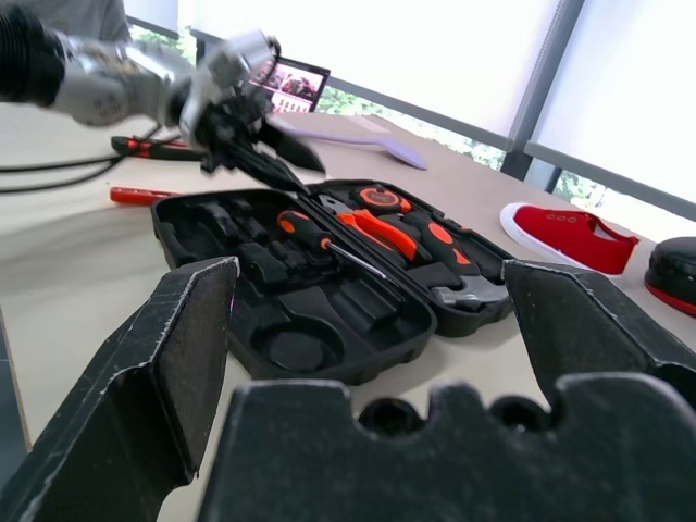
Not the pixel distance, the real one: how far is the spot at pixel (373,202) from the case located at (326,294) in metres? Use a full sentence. The vector from the spot at pixel (373,202) to the case located at (326,294) has a length of 0.17 m.
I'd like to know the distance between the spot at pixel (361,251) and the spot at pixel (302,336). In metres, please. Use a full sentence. From the spot at pixel (361,251) to the spot at pixel (302,336) it is 0.11 m.
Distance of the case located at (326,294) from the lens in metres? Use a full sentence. The case located at (326,294) appears at a camera distance of 0.33 m.
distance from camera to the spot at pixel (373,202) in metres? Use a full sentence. The z-distance from the camera to the spot at pixel (373,202) is 0.46 m.
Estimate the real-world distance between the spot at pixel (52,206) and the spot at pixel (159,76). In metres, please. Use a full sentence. From the spot at pixel (52,206) to the spot at pixel (159,76) it is 0.16 m.
